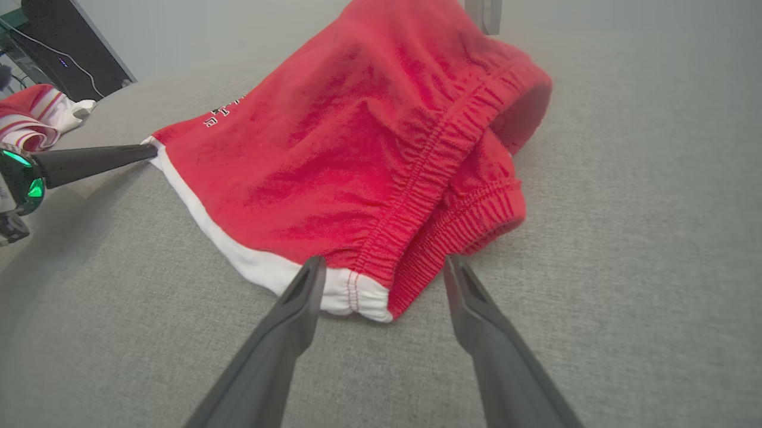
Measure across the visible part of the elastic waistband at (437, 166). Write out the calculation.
Actual size: about 12.1 cm
Edges: (352, 269), (528, 58)
Size in pixels = sqrt((528 - 352)^2 + (269 - 58)^2) = 275 px
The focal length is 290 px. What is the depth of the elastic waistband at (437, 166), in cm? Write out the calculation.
Distance = focal length * actual size / size in pixels = 290 * 12.1 / 275 = 12.8 cm
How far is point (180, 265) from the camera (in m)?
0.181
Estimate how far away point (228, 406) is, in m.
0.056
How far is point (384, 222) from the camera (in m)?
0.127
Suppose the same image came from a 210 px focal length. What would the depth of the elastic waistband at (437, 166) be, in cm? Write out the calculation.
Distance = focal length * actual size / size in pixels = 210 * 12.1 / 275 = 9.2 cm
